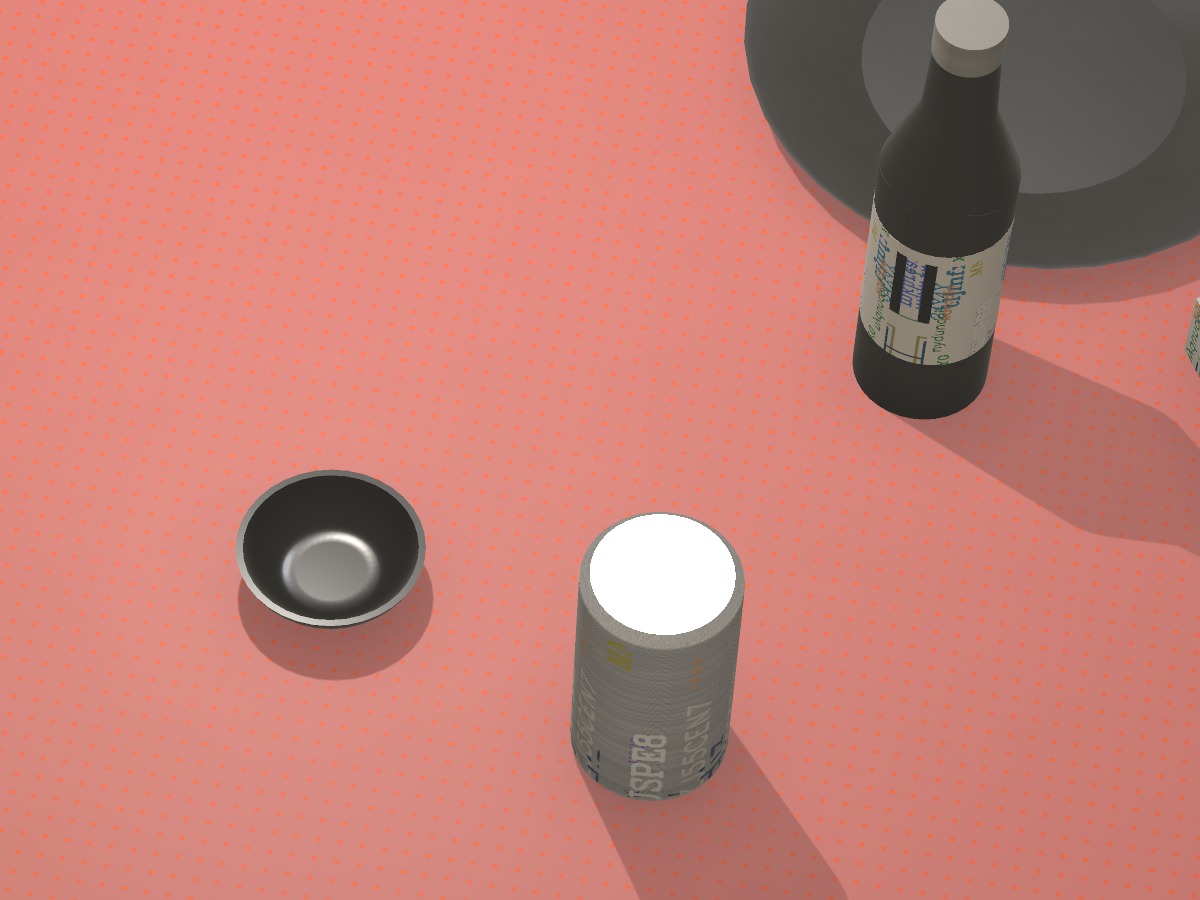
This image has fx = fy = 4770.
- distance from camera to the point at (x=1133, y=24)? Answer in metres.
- It's 2.23 m away.
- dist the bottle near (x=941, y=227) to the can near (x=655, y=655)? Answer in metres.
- Just about 0.24 m.
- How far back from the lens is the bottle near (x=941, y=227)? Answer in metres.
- 1.98 m or so.
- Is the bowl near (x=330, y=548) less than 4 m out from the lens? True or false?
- True
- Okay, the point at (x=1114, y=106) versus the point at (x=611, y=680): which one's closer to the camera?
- That's the point at (x=611, y=680).
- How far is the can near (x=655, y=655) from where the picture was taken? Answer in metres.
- I'd estimate 1.88 m.
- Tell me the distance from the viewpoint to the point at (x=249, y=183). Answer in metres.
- 2.16 m or so.
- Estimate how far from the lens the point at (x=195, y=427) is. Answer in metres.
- About 2.08 m.
